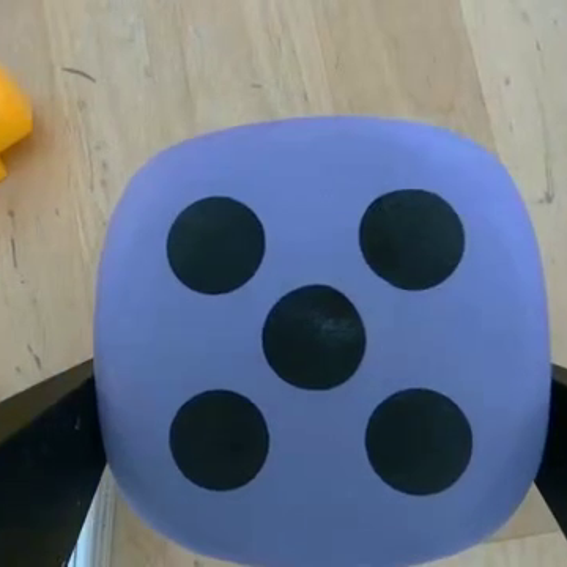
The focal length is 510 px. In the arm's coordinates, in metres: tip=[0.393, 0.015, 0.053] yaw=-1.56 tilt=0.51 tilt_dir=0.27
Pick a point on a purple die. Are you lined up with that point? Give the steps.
Purple die: pixel (325, 356)
Where the gripper would land: (307, 373)
Gap right in the picture ~ 0.004 m
Gap up in the picture ~ 0.004 m
Picture right, in the arm's axes = (cos(yaw), sin(yaw)) = (cos(-1.56), sin(-1.56)) = (0.011, -1.000)
Picture up, in the arm's axes = (-sin(yaw), cos(yaw)) = (1.000, 0.011)
Move = gap right * picture right + gap up * picture up = 0.004 * (0.011, -1.000) + 0.004 * (1.000, 0.011) = (0.004, -0.004) m
New position = tip + move = (0.393, 0.015) + (0.004, -0.004) = (0.397, 0.011) m
Distance to move = sqrt(0.004**2 + (-0.004)**2) = 0.006 m
Lined up (within 0.02 m)? 0.006 < 0.02, so yes
